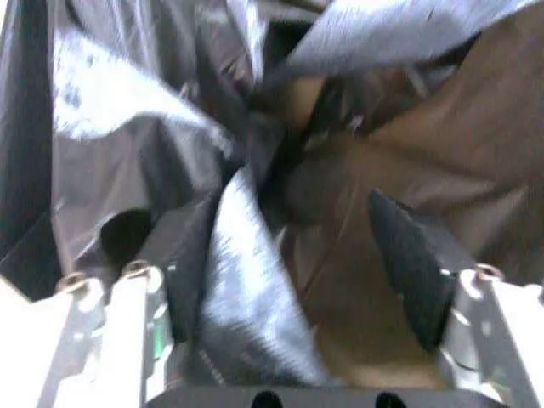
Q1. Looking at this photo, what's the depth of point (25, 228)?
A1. Somewhere near 19.3 cm.

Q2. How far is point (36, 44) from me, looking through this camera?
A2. Approximately 18.4 cm.

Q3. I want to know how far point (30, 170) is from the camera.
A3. Estimated at 19.1 cm.

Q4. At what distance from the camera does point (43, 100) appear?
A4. I'd estimate 18.9 cm.

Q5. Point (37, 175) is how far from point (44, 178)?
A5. I get 0.4 cm.

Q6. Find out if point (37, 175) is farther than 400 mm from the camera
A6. no

